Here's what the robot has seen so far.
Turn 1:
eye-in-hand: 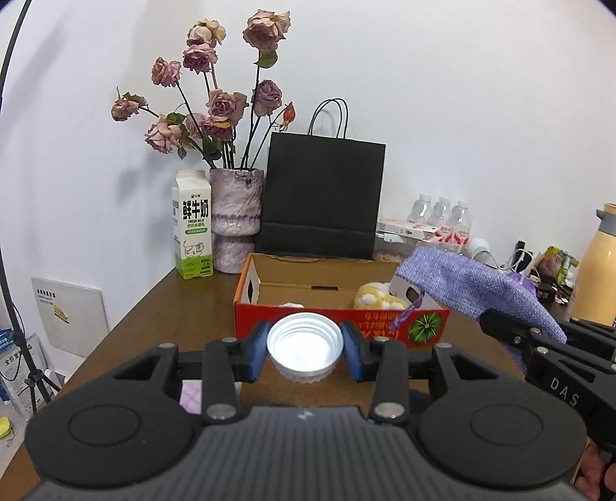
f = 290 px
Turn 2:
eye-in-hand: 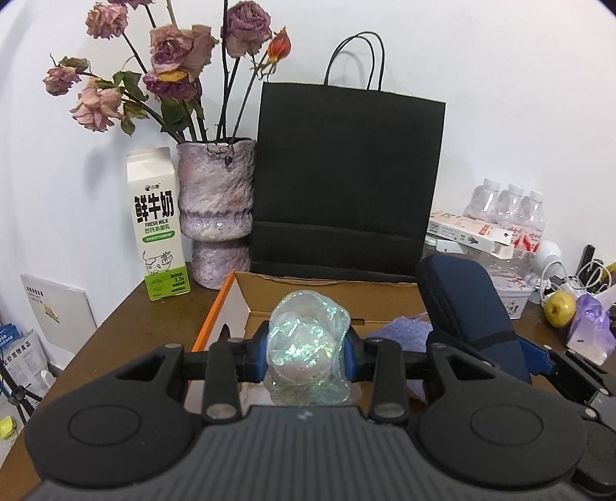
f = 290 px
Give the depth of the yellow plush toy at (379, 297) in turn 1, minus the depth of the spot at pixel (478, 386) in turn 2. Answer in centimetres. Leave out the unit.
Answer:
42
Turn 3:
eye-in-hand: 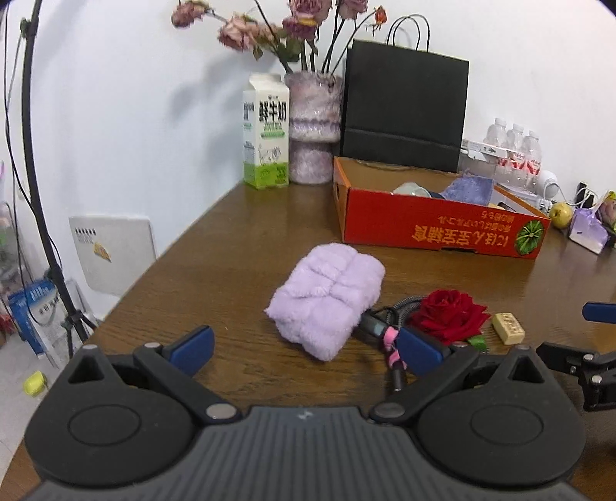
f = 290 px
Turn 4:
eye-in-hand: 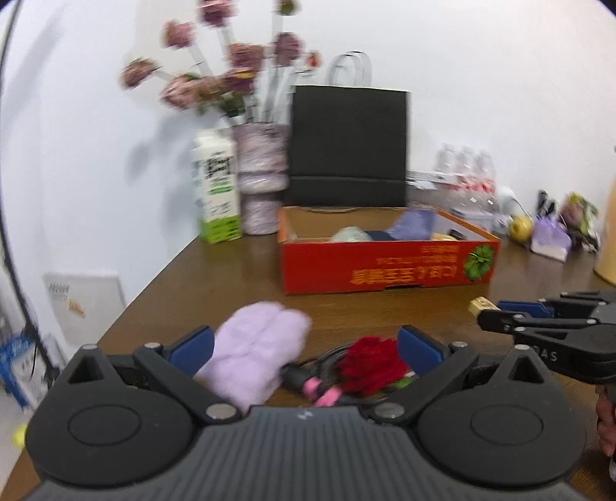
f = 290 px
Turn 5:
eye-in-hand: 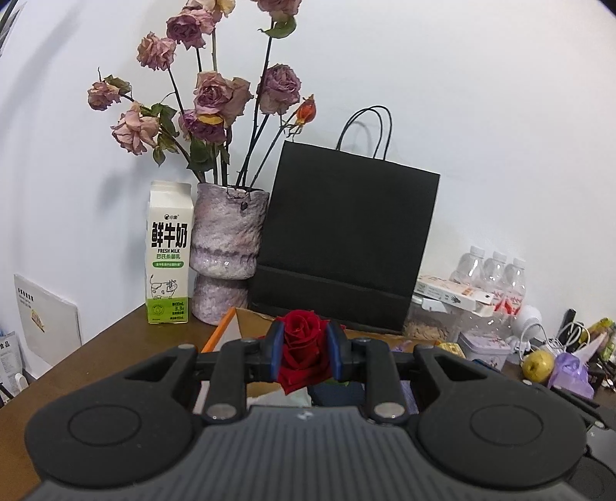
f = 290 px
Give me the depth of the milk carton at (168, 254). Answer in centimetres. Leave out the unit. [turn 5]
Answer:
42
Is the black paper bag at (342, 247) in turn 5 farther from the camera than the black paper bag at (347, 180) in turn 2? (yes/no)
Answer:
yes
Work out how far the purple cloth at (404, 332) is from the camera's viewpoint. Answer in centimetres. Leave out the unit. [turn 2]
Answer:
32
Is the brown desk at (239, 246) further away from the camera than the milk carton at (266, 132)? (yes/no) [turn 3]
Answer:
no
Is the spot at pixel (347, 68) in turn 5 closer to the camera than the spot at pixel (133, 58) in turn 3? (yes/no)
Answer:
yes
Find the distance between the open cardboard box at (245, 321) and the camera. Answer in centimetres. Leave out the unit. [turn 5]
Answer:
42
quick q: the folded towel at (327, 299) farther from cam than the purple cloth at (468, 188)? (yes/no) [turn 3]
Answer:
no
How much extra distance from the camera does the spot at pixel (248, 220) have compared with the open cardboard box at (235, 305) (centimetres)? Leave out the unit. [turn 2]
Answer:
7
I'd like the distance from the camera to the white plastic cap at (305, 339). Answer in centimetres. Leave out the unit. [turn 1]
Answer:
13
